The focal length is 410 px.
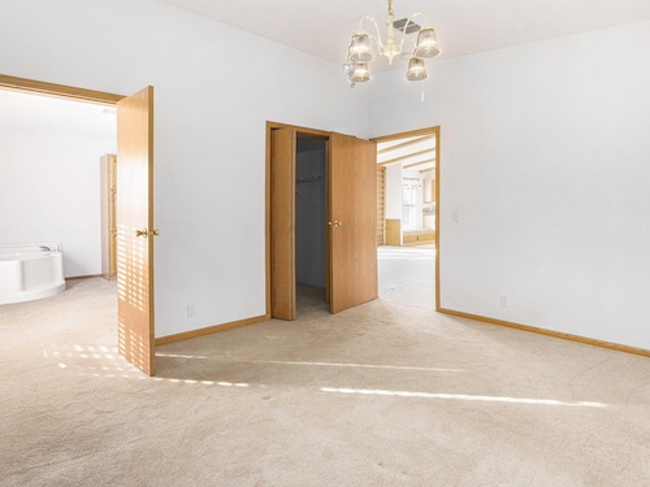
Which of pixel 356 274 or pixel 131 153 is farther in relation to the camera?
pixel 356 274

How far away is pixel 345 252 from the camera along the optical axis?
15.9 ft

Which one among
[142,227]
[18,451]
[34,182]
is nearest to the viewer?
[18,451]

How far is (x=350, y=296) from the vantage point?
195 inches

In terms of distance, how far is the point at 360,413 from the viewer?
242 centimetres

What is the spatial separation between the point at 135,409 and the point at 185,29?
3084 millimetres

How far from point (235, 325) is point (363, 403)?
195 centimetres

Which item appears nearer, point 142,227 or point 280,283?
point 142,227

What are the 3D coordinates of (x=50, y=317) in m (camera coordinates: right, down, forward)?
(-3.02, 0.81, 4.63)

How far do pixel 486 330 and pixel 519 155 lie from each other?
5.78 ft

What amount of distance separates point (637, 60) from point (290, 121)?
10.4 ft

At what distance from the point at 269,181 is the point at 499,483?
10.9 ft

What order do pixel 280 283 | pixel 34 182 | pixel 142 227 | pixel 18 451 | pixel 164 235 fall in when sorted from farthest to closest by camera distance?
1. pixel 34 182
2. pixel 280 283
3. pixel 164 235
4. pixel 142 227
5. pixel 18 451

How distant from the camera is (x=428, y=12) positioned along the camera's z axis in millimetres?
3373

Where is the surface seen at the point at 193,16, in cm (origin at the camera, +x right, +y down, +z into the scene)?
(-117, -203, 365)

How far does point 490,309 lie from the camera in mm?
4296

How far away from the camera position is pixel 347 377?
2.93 meters

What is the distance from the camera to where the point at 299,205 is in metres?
6.77

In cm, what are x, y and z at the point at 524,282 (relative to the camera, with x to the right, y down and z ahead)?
(198, 38, 404)

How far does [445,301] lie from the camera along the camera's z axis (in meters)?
4.64

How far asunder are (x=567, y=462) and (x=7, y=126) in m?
7.90

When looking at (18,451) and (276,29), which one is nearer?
(18,451)

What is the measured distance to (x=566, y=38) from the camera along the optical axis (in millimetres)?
3651
